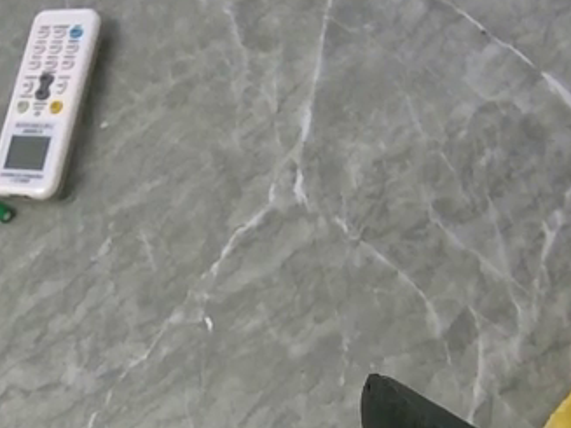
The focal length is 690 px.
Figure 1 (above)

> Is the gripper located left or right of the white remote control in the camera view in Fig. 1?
Right.
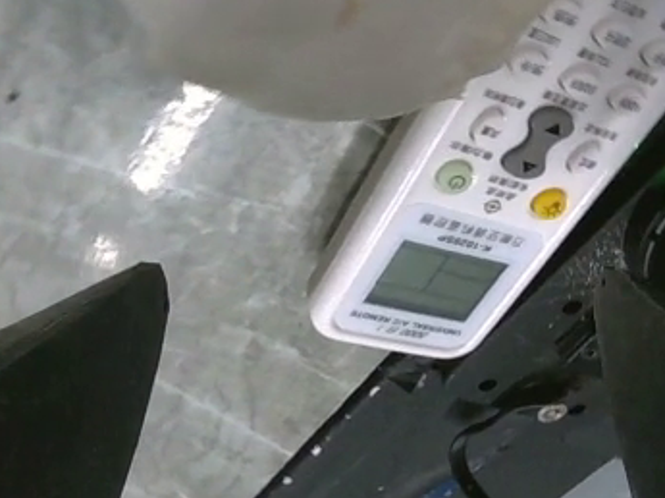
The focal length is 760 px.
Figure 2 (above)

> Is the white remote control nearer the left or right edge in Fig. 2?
Right.
